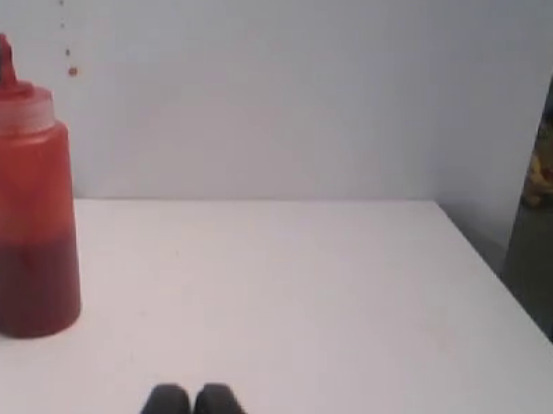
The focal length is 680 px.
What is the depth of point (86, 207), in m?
0.73
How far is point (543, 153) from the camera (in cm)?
294.3
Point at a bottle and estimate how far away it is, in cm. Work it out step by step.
Pixel: (20, 222)
Edge pixels: (0, 33), (38, 337)
Size in pixels = sqrt((38 - 0)^2 + (337 - 33)^2) = 306 px
Actual size ≈ 20.8 cm
Distance = focal length * actual size / size in pixels = 680 * 20.8 / 306 = 46.2 cm
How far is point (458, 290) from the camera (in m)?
0.57
